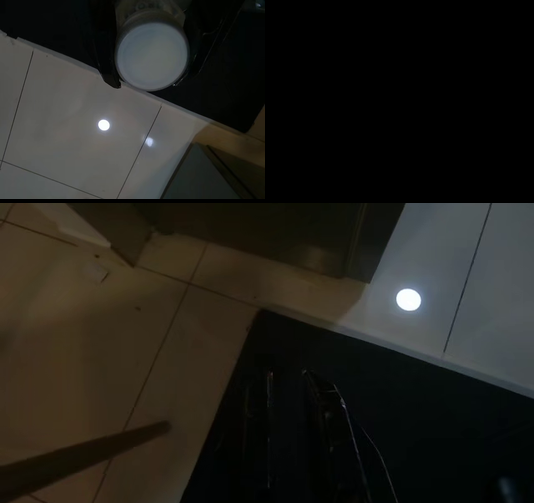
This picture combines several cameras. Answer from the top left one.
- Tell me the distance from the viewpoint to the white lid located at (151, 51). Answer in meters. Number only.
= 0.070
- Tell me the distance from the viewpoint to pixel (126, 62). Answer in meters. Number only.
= 0.073
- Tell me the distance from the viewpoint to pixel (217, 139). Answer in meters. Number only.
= 0.805
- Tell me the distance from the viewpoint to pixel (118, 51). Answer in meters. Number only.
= 0.070
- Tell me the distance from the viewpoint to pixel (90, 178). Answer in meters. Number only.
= 0.851
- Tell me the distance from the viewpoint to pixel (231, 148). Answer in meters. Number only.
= 0.821
